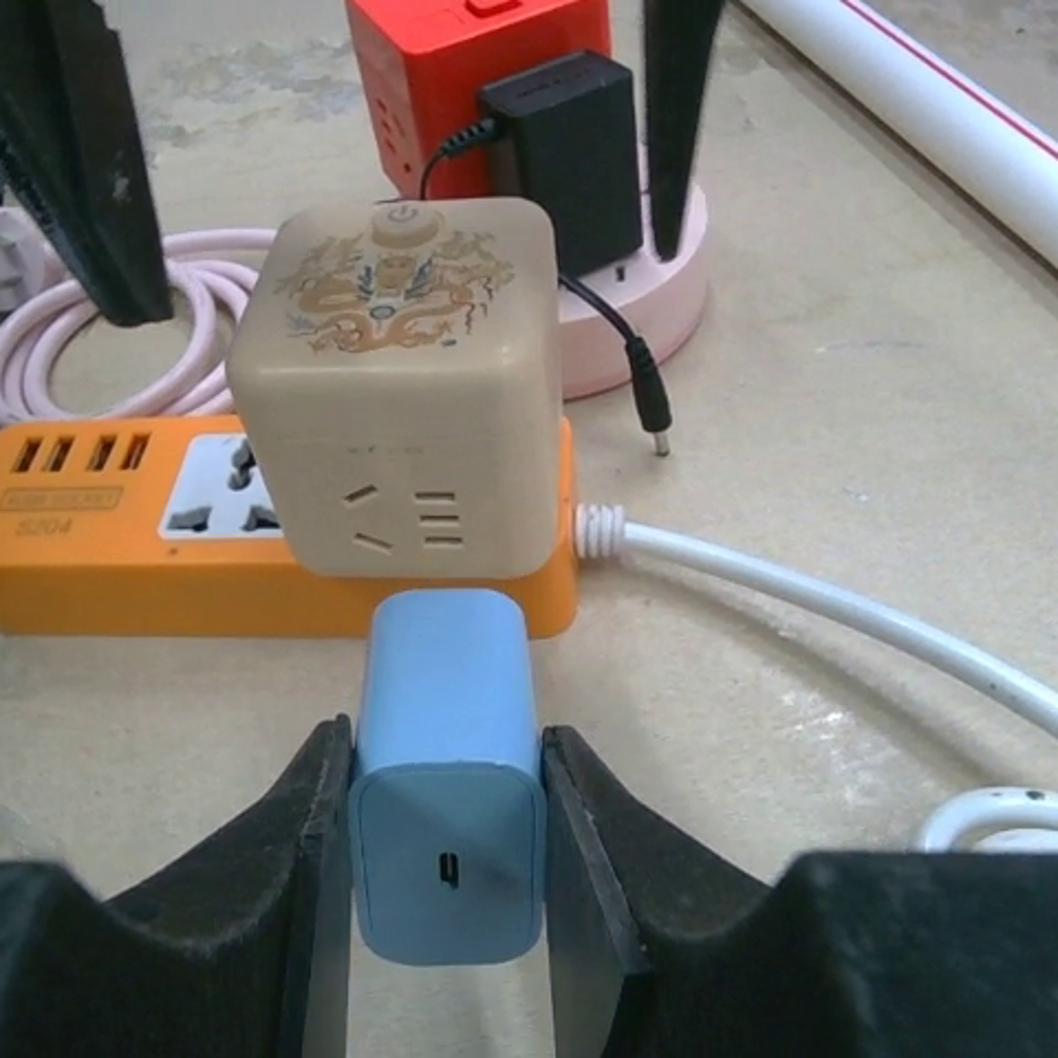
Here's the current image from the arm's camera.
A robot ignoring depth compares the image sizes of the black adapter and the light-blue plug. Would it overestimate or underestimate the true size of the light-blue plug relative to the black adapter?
Overestimate

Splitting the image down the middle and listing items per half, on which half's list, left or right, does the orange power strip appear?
Left

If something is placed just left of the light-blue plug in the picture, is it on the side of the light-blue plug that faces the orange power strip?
Yes

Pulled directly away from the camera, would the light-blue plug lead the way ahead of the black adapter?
No

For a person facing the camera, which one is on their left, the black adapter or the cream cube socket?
The black adapter

